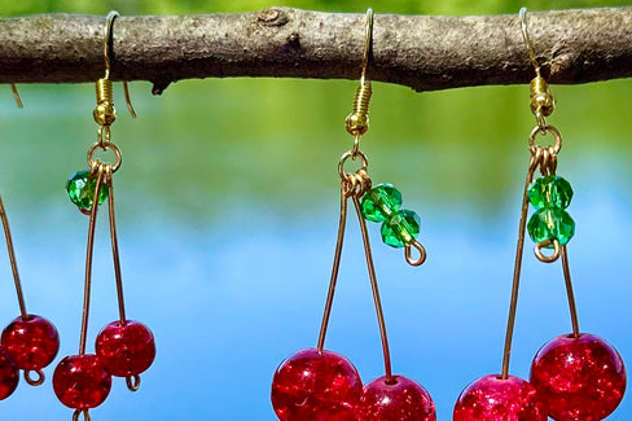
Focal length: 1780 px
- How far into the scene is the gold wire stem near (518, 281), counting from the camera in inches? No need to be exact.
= 9
